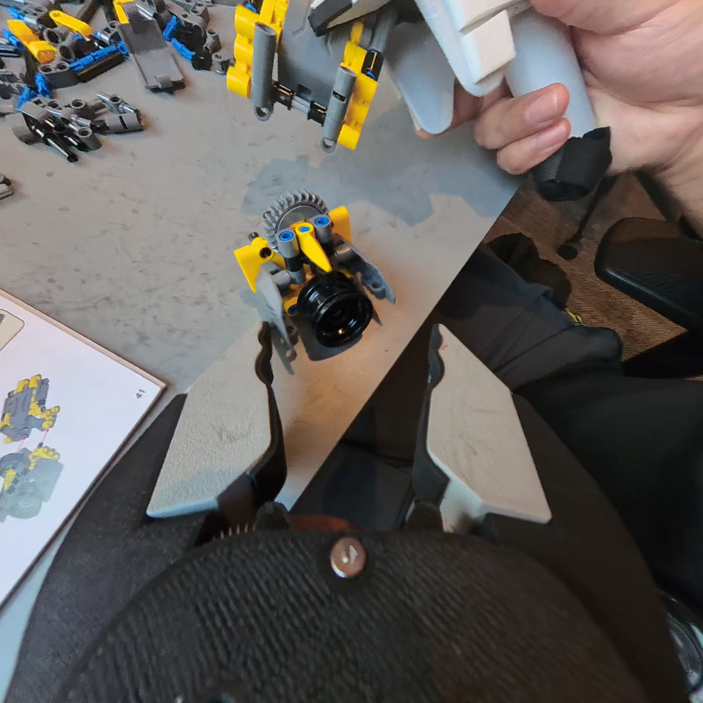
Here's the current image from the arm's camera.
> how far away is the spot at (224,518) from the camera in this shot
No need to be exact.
6 cm
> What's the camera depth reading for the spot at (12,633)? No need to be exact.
11 cm
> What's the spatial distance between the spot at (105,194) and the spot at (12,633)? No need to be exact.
20 cm
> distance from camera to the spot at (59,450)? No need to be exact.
13 cm
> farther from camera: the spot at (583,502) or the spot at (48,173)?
The spot at (48,173)
